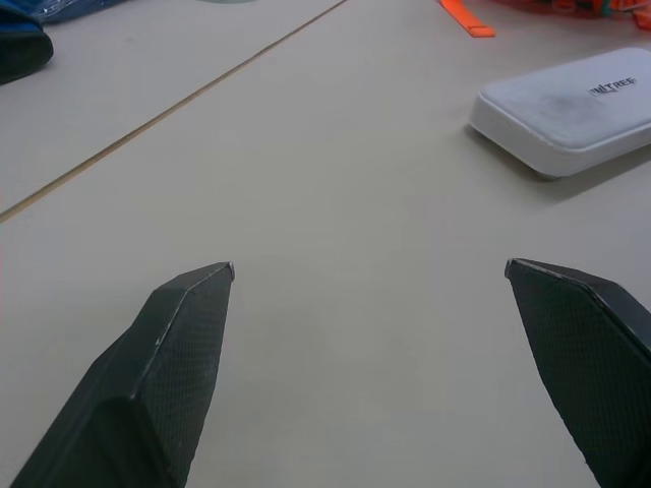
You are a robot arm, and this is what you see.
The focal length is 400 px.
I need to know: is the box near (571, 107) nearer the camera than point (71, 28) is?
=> yes
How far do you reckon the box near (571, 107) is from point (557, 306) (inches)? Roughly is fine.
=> 8 in
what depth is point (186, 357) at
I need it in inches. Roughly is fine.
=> 3 in
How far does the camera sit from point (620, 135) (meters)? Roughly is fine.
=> 0.22 m
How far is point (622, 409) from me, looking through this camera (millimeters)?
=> 63 mm
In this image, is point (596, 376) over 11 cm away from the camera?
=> no
